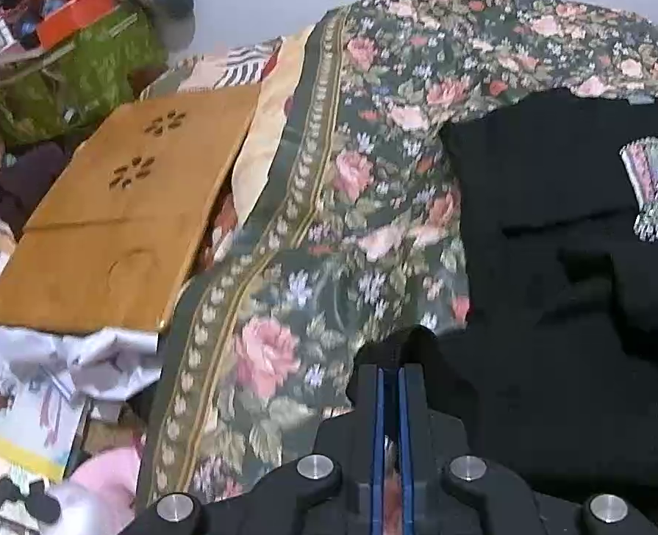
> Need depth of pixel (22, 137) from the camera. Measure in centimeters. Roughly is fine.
132 centimeters
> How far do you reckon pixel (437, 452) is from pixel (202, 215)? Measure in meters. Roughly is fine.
0.48 meters
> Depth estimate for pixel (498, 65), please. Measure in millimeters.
567 millimeters
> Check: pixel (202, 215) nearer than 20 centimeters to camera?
No
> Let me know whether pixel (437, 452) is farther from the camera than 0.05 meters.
Yes
